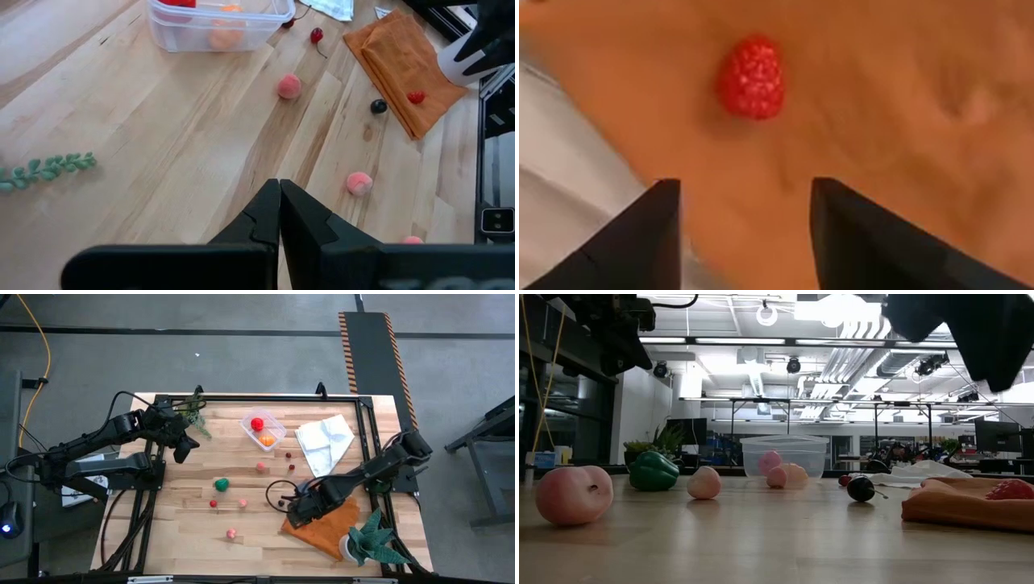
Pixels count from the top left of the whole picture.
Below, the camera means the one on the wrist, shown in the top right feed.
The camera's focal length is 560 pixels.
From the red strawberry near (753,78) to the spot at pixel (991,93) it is 3.2 inches.
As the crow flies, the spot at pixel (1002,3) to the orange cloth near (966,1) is 0.4 inches.
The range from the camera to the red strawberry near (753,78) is 7.2 inches.
